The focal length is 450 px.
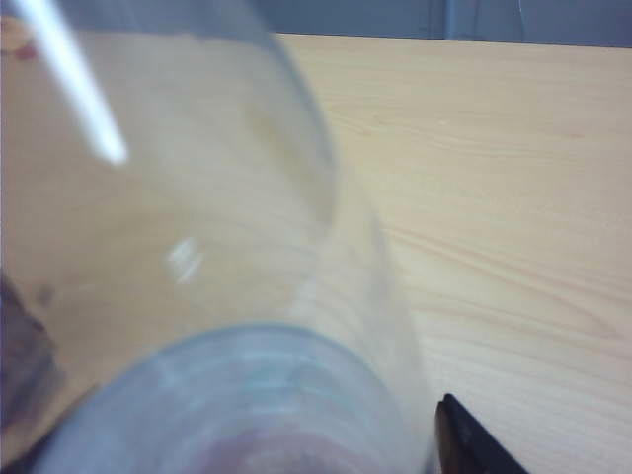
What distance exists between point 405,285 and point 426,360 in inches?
1.95

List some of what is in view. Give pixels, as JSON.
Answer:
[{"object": "bottle", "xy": [217, 295]}]

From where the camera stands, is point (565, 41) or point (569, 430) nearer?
point (569, 430)

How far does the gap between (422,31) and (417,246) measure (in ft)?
5.393

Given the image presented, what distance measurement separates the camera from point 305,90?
48.3 cm

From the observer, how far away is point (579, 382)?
0.666 feet

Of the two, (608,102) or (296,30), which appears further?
(296,30)

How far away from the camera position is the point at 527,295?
0.243 metres

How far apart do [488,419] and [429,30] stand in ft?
5.707

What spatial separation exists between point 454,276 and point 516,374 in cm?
6.6

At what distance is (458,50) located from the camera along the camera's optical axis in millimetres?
505

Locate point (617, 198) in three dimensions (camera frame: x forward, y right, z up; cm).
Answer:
(28.9, 19.0, 2.3)

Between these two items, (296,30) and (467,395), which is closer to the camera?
(467,395)

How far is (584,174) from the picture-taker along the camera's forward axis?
1.027ft

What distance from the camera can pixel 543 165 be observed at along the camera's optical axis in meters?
0.327

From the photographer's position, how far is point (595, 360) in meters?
0.210

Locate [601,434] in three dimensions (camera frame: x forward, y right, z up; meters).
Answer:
(0.186, 0.116, -0.082)

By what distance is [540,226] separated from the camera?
11.03 inches
